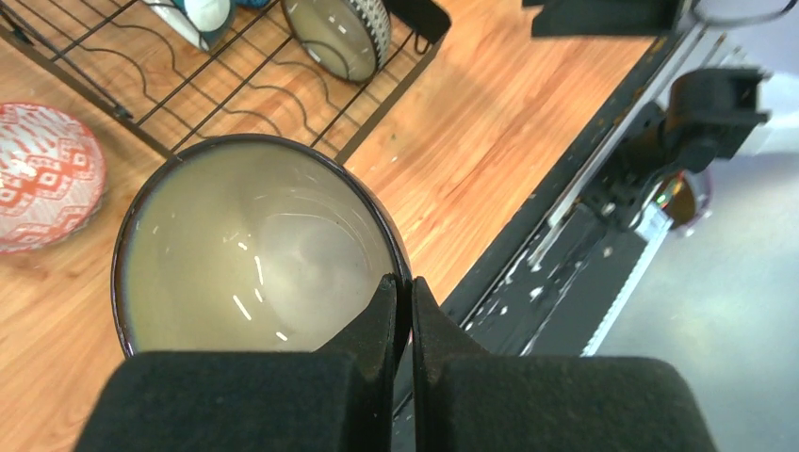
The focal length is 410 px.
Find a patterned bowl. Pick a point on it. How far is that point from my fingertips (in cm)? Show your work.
Where the fingertips would meet: at (404, 281), depth ≈ 14.9 cm
Patterned bowl: at (51, 157), depth ≈ 31.4 cm
Ahead = object depth - fingertip depth = 31.4 - 14.9 = 16.5 cm
Right of the fingertips ≈ -27.7 cm
Down from the fingertips ≈ -7.5 cm
Straight-line distance = √(ahead² + right² + down²) = √(16.5² + (-27.7)² + (-7.5)²) = 33.1 cm
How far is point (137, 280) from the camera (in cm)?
17.2
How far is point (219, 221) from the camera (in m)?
0.18
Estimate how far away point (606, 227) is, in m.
0.48
